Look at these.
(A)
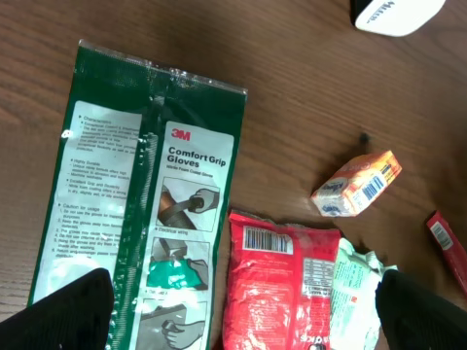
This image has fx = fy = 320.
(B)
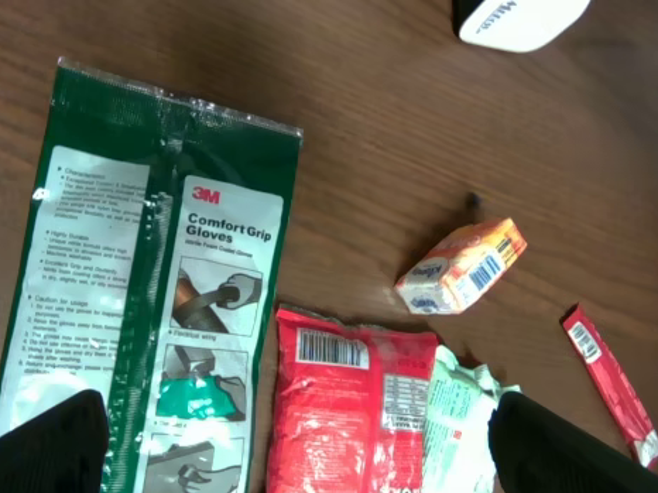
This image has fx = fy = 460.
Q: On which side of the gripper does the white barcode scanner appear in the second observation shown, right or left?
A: right
